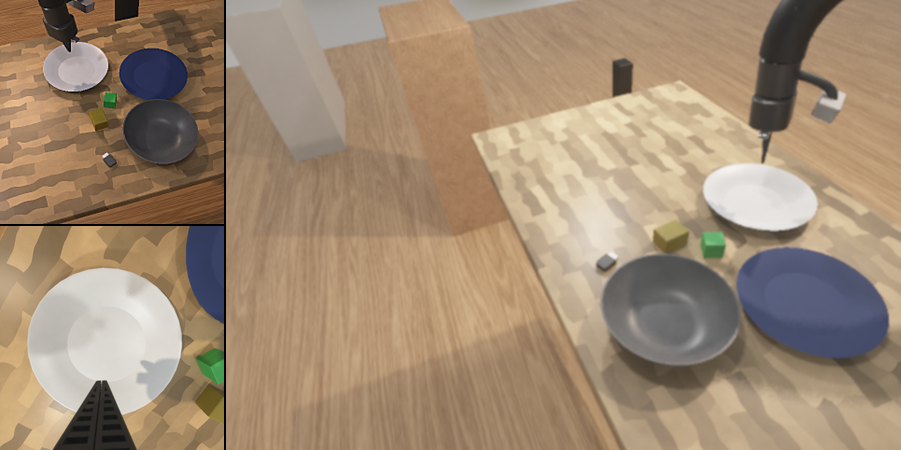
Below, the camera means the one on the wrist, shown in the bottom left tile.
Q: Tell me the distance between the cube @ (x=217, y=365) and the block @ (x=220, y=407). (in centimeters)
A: Looks like 6.3 centimeters.
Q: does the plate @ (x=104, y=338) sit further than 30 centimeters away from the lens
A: no
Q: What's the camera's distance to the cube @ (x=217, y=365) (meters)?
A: I'd estimate 0.181 meters.
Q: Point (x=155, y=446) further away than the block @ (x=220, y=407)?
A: yes
